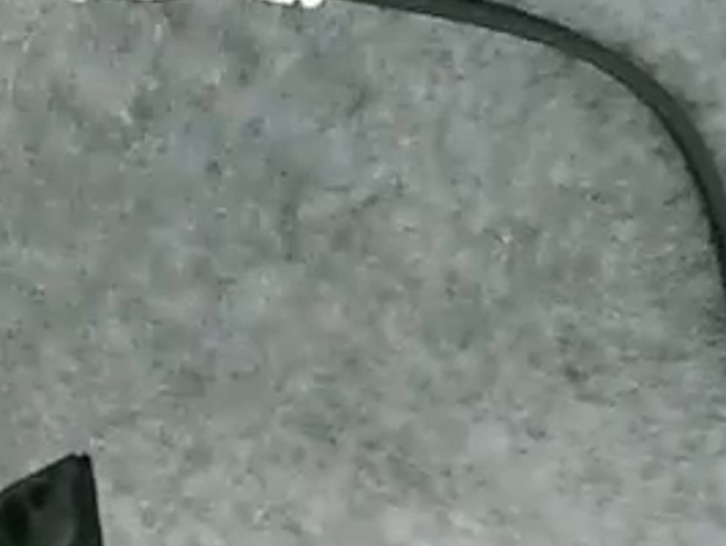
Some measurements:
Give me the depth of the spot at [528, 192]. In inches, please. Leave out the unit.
9

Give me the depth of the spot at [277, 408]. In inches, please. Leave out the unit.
9

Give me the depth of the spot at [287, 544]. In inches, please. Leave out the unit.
10

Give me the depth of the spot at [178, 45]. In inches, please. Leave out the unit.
8

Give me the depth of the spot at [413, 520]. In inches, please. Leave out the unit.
10

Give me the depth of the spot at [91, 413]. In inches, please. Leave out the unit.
9

